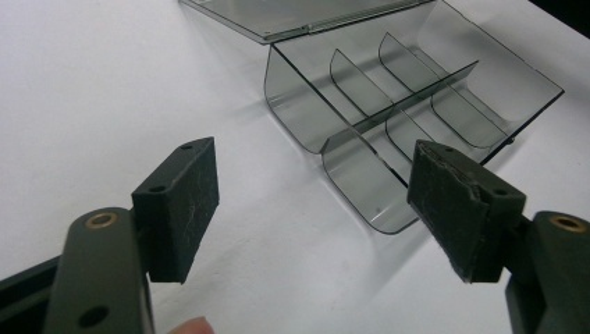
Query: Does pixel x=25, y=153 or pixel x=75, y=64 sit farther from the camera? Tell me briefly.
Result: Of pixel x=25, y=153 and pixel x=75, y=64, the more remote from the camera is pixel x=75, y=64.
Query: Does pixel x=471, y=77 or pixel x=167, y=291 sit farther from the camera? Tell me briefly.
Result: Of pixel x=471, y=77 and pixel x=167, y=291, the more remote from the camera is pixel x=471, y=77.
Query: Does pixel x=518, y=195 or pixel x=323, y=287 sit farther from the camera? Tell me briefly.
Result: Of pixel x=518, y=195 and pixel x=323, y=287, the more remote from the camera is pixel x=323, y=287.
